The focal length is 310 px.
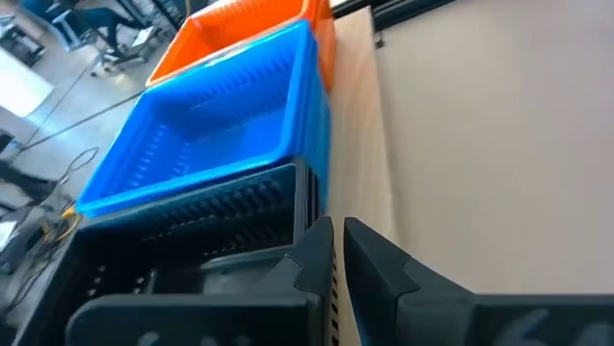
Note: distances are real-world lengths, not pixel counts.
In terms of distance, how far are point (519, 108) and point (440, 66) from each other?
0.254 ft

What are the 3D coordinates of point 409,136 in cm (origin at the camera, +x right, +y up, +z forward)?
(7.3, 2.9, 22.8)

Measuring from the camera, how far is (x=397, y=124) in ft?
0.79

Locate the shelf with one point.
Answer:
(360, 144)

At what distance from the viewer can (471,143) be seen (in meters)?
0.20

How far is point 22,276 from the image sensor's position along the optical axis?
2170 mm

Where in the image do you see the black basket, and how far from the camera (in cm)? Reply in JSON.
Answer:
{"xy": [193, 241], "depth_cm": 21.3}

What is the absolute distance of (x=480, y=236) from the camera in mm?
166

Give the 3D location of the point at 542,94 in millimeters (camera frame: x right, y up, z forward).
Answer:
(149, 52, 197)

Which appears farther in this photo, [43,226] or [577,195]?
[43,226]

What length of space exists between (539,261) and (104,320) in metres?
0.18

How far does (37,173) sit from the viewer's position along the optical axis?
308.8cm

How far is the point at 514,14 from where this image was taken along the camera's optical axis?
25.1 cm

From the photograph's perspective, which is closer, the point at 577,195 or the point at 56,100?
the point at 577,195

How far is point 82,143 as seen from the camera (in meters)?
3.04

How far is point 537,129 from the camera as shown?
186 mm

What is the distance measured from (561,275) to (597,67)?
0.14m

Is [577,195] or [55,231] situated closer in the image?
[577,195]

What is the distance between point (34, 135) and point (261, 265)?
16.092 ft
